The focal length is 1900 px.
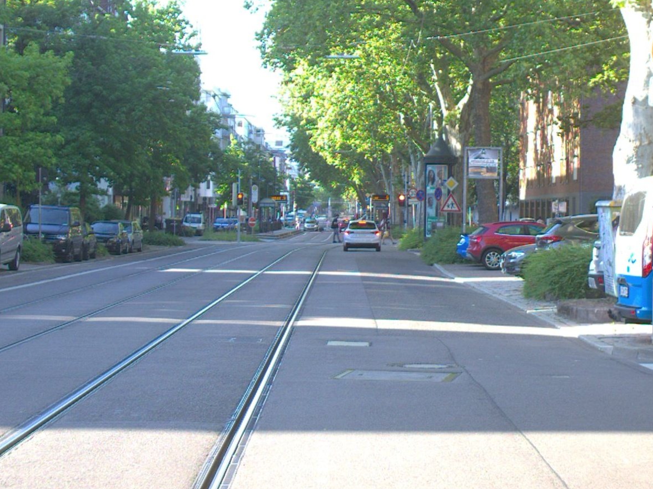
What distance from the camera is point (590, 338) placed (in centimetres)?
2543

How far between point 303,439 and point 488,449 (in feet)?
4.37

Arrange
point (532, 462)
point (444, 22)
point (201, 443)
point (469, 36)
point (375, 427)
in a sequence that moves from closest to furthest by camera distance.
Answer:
point (532, 462) < point (201, 443) < point (375, 427) < point (444, 22) < point (469, 36)

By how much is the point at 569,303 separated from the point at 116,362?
15.9 meters

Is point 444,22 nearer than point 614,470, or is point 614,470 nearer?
point 614,470

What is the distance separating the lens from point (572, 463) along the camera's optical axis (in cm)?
1149

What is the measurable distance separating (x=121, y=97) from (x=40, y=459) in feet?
220

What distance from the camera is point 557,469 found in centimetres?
1121

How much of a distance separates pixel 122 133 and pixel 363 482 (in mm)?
67652

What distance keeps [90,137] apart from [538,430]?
64.4 meters

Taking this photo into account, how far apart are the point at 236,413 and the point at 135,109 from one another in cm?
6330

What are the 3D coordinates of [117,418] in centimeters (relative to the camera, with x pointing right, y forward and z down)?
(-155, 1416, 129)

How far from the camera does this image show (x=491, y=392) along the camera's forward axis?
16.4 metres

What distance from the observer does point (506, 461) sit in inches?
457

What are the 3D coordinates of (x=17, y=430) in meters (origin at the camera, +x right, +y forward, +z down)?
(-2.14, 13.24, 1.28)

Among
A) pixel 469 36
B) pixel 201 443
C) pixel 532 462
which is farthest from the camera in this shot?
pixel 469 36

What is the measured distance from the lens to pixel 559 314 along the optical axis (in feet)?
102

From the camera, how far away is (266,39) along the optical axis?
241ft

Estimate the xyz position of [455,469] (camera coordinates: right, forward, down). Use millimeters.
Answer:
(764, 11284, 1327)

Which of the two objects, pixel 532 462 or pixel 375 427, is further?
pixel 375 427

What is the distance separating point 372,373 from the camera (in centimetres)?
1848

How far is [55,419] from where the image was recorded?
14.1m

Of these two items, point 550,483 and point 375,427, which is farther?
point 375,427
